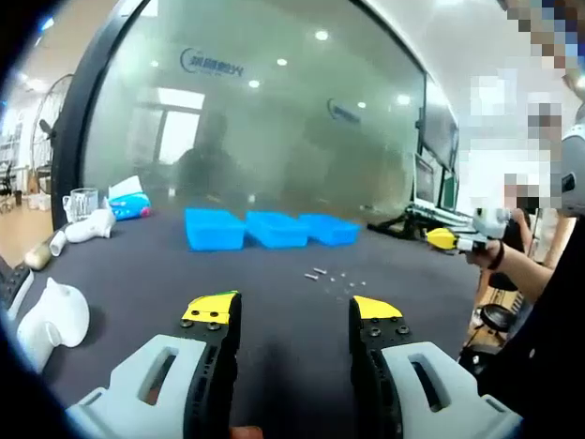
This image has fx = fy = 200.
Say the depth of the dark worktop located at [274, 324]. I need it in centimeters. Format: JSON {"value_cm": 20.9}
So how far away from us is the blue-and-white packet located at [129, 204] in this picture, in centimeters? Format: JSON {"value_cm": 40.7}
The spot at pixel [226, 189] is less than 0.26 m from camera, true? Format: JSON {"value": false}
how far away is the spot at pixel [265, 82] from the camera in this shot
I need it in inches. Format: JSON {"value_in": 24.6}
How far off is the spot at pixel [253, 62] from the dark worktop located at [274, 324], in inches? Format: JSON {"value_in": 32.3}
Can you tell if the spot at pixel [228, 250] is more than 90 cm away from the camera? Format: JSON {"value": false}
